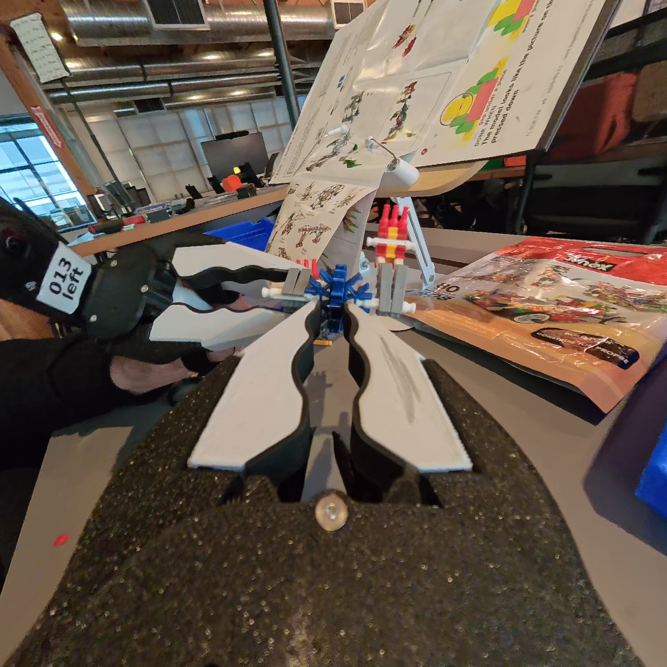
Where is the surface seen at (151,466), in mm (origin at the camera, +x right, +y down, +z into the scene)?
(-41, 30, 62)

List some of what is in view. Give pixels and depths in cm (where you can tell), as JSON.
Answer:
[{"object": "printed toy bag", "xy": [541, 306], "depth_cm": 31.8}, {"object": "stand", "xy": [414, 240]}]

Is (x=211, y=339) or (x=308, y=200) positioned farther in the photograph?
(x=308, y=200)

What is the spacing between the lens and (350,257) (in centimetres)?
31.4

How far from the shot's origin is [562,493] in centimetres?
16.9

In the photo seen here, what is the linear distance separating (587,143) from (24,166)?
281.36 inches

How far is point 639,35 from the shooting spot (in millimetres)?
922

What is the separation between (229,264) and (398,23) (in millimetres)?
396

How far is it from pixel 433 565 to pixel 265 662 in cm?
2.7

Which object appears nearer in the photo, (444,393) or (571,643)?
(571,643)

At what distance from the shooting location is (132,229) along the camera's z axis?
773mm

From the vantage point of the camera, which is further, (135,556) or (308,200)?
(308,200)

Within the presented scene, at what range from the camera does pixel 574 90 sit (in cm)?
18.5

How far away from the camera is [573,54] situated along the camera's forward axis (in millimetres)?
190

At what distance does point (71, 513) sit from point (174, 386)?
143 mm

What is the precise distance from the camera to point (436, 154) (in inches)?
10.09

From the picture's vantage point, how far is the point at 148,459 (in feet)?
0.209

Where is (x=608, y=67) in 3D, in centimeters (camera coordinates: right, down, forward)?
(102.6, -99.2, 104.5)
